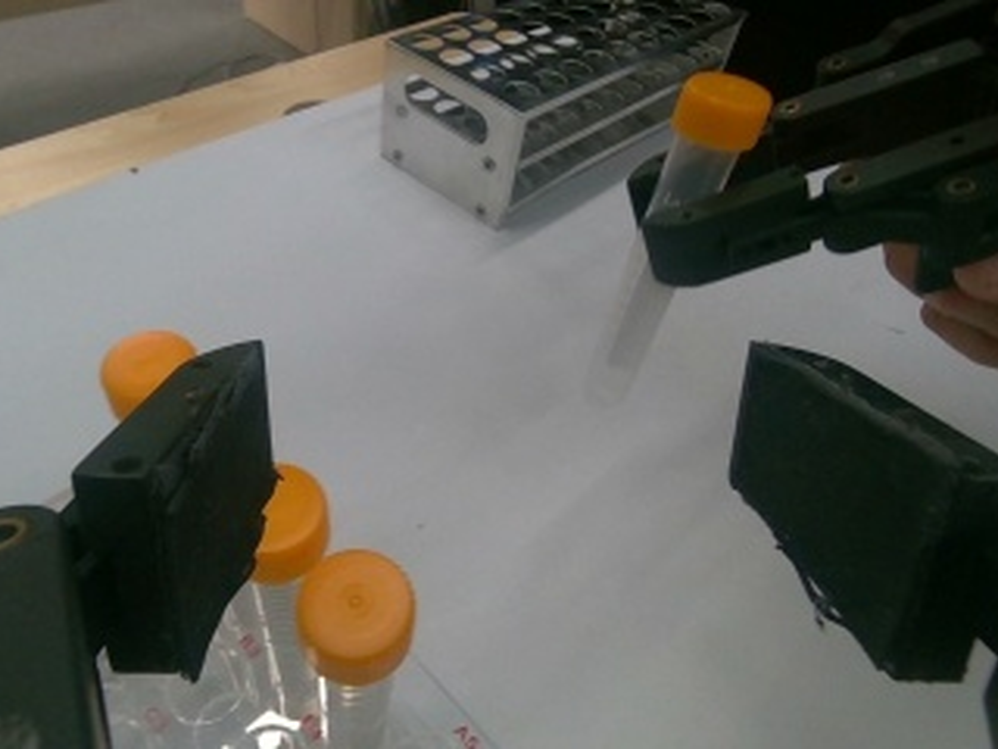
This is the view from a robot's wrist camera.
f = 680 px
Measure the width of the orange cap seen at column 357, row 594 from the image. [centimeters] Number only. 1.9
